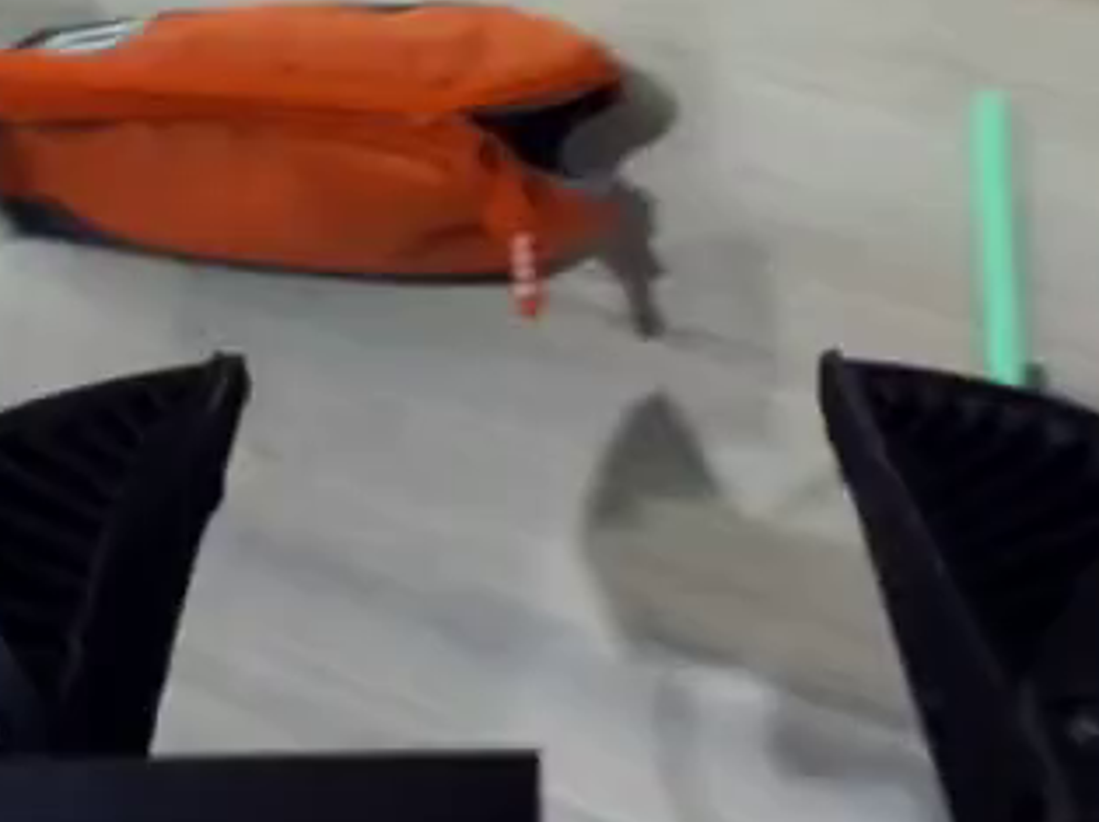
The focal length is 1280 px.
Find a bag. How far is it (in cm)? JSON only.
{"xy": [302, 134], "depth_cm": 34.9}
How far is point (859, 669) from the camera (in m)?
0.38
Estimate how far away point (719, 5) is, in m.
0.41
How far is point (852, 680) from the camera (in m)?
0.38
